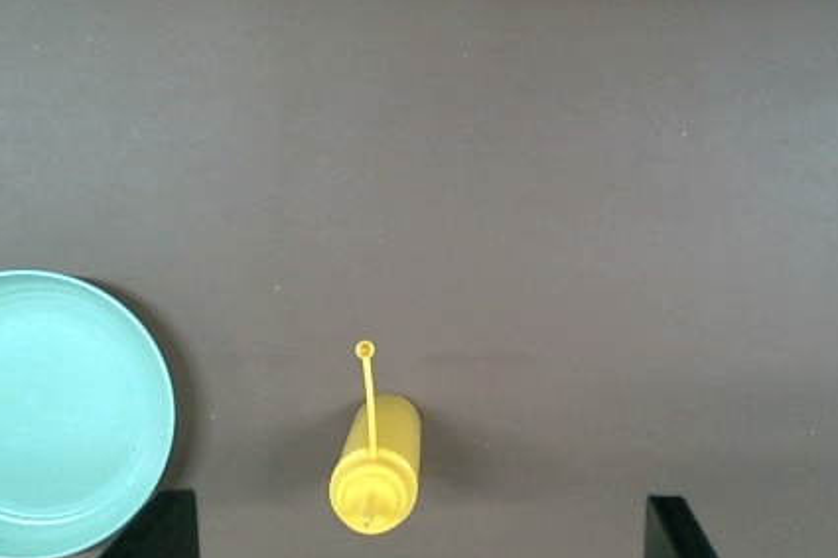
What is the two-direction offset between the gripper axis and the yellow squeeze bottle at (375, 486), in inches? Move the gripper 1.6 inches to the left and 4.0 inches down.
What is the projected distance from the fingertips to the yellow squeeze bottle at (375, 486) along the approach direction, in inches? 9.0 inches from the fingertips.
